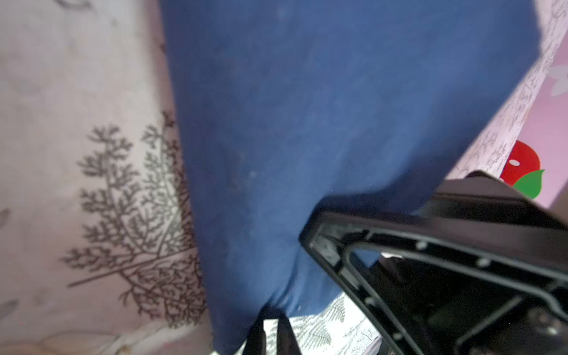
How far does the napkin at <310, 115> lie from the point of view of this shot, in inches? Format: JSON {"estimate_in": 2.1}
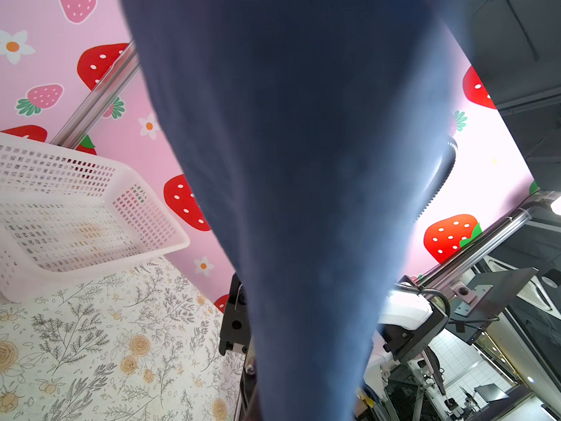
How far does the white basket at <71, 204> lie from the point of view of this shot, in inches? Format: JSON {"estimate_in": 21.6}
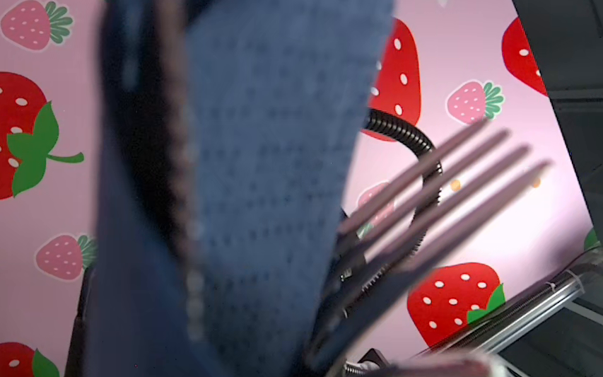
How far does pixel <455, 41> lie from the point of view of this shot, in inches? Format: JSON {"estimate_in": 30.7}
